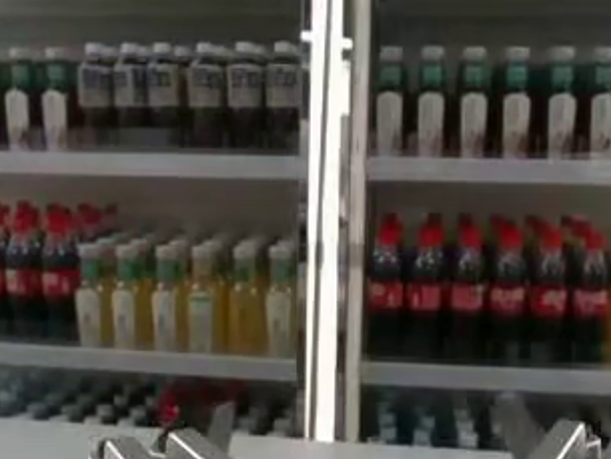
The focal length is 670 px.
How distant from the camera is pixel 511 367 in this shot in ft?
3.65

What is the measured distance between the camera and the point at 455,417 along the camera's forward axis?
4.068 ft

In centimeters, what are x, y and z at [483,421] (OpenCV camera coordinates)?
(34.3, 36.9, 123.4)

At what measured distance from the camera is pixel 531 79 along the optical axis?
1.16 metres

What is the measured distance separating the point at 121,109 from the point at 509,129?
71.3cm

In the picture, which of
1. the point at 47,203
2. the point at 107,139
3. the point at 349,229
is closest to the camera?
the point at 349,229

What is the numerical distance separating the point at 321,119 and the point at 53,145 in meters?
0.57

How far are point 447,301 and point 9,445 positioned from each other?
29.82 inches

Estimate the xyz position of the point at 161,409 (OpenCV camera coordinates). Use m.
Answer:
(-0.271, 0.342, 1.259)

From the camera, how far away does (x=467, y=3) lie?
130.0 centimetres

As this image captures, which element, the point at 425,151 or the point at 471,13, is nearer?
the point at 425,151

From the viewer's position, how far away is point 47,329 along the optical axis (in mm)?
1300

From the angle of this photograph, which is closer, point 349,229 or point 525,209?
point 349,229

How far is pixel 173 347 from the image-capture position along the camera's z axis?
1243 mm

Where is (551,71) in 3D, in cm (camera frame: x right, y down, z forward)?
(42.9, -27.4, 114.2)

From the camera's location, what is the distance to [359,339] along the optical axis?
115.7 cm

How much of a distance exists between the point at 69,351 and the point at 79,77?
0.51 metres

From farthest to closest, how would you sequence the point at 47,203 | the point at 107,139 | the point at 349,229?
the point at 47,203 → the point at 107,139 → the point at 349,229

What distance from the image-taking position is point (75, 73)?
51.45 inches

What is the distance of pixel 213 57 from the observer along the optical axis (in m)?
1.25

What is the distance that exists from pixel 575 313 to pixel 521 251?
5.58 inches

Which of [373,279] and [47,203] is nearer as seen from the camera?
[373,279]

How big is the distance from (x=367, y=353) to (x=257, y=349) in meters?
0.20
